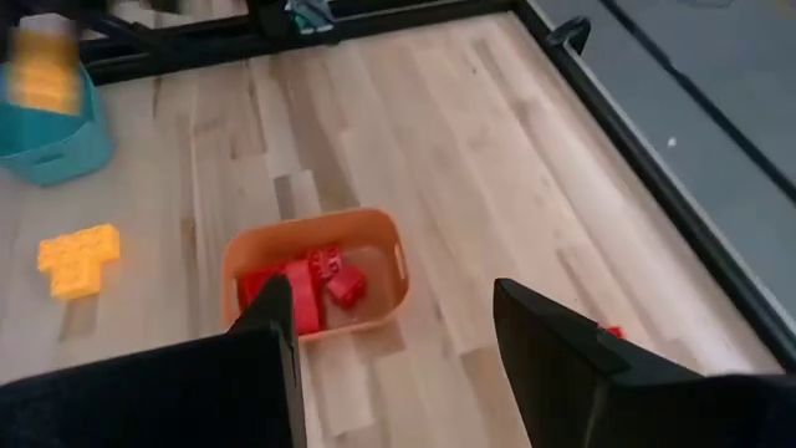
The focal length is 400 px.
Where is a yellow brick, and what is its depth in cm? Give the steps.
Location: (76, 281)
Edges: (75, 261), (75, 298)
Span in the image = 298 - 261 = 37 px
Actual span ≈ 3.4 cm
Depth = focal length · actual span / span in the image = 400 · 3.4 / 37 = 36.8 cm
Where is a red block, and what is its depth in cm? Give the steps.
Location: (346, 286)
Edges: (333, 301), (361, 273)
Span in the image = √((361 - 333)² + (301 - 273)²) = 40 px
Actual span ≈ 3.7 cm
Depth = focal length · actual span / span in the image = 400 · 3.7 / 40 = 37.0 cm
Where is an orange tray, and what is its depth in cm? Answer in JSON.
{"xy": [361, 230], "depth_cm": 40.3}
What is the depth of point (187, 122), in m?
0.504
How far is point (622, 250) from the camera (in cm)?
42.2
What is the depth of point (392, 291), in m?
0.395
